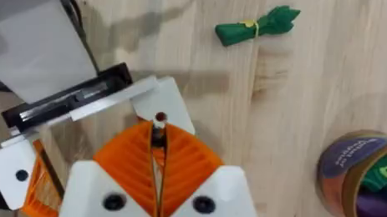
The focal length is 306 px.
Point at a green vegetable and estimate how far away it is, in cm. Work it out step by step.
Location: (259, 26)
Edge pixels: (218, 38), (299, 14)
Apparent span = √((299 - 218)² + (38 - 14)²) = 84 px
Real span ≈ 10.3 cm
Depth = focal length × real span / apparent span = 306 × 10.3 / 84 = 37.5 cm
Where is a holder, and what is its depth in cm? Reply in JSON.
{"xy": [349, 175], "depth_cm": 36.3}
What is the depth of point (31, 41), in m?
0.17
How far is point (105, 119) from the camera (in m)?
0.43
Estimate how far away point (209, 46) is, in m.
0.42
